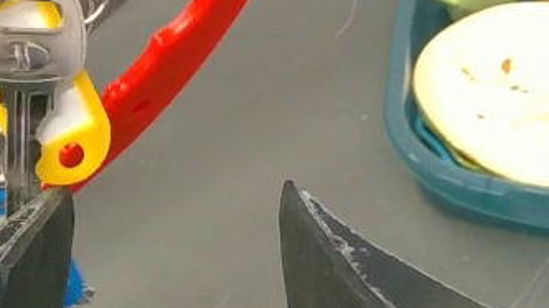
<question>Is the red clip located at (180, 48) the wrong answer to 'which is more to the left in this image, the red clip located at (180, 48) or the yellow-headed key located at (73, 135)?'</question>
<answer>yes</answer>
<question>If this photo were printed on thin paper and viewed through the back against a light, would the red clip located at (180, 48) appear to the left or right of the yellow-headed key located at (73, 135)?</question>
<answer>left</answer>
